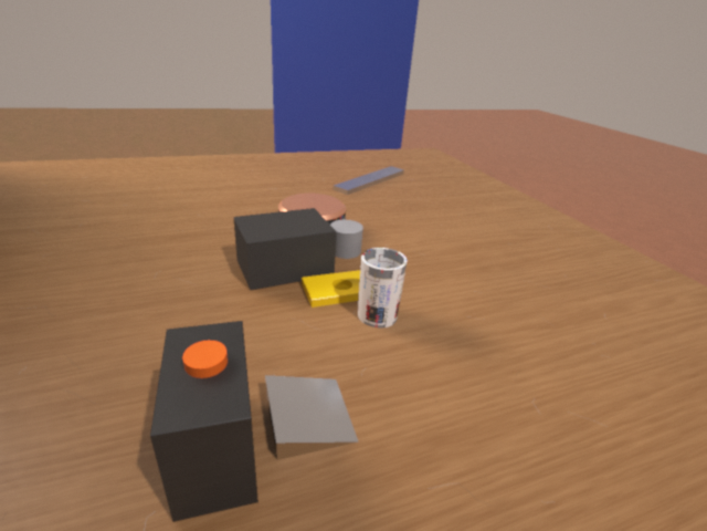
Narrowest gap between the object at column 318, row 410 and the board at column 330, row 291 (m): 0.094
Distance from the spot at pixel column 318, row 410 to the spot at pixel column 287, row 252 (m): 0.172
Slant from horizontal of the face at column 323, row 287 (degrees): 0
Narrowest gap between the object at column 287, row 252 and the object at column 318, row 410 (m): 0.133
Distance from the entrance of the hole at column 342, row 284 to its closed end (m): 0.006
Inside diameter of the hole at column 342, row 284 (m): 0.020
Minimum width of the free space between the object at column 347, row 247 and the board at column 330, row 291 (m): 0.041
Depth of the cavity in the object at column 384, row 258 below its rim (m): 0.058
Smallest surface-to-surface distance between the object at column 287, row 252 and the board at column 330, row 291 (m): 0.005
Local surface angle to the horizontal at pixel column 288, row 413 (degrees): 17
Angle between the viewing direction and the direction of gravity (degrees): 60
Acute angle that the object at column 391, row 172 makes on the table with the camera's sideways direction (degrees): 51
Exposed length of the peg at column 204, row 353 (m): 0.007
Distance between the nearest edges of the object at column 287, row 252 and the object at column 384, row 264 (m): 0.060
